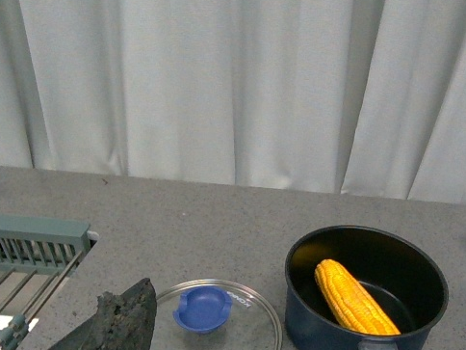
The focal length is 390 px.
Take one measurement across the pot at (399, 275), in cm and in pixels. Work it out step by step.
True size ≈ 14.3 cm
Opposite edges: (286, 331), (425, 340)
Size in pixels = √((425 − 286)² + (340 − 331)²) = 139 px
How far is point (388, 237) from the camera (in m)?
0.465
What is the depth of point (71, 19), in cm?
57.8
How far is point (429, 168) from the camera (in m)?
0.673
